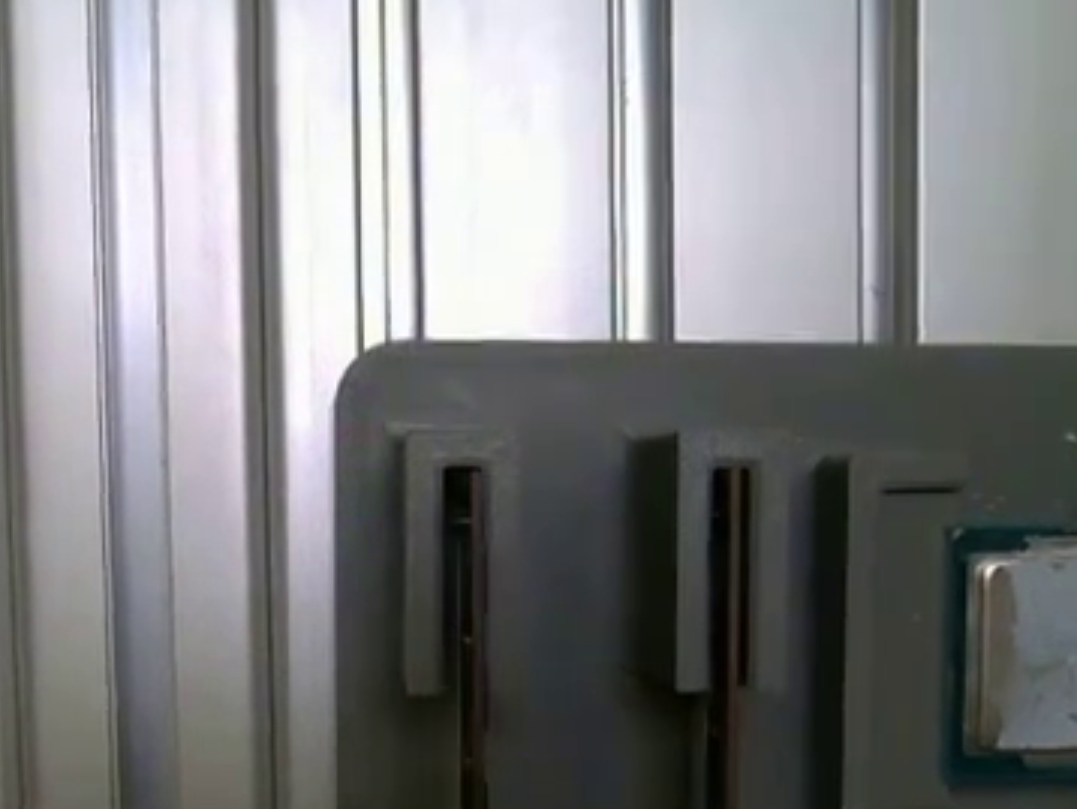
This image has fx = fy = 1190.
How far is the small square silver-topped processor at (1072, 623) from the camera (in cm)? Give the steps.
Actual size ≈ 3.2 cm
Edge pixels: (1072, 536), (1072, 759)
Size in pixels = 759 - 536 = 223 px
Distance = focal length · actual size / size in pixels = 1190 · 3.2 / 223 = 17.1 cm
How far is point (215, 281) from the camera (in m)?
0.18
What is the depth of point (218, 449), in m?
0.18
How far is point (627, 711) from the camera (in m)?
0.18
